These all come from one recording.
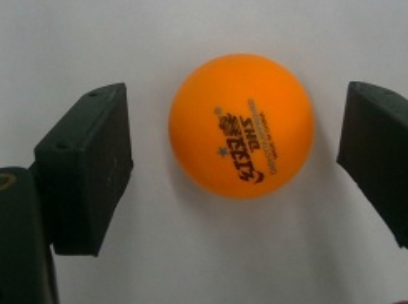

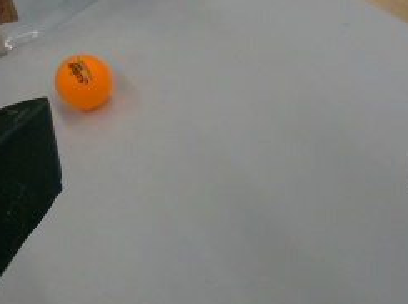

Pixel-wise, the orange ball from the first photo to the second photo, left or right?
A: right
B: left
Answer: B
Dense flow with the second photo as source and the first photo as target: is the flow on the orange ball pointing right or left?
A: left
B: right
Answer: B
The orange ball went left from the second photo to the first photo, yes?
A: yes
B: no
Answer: B
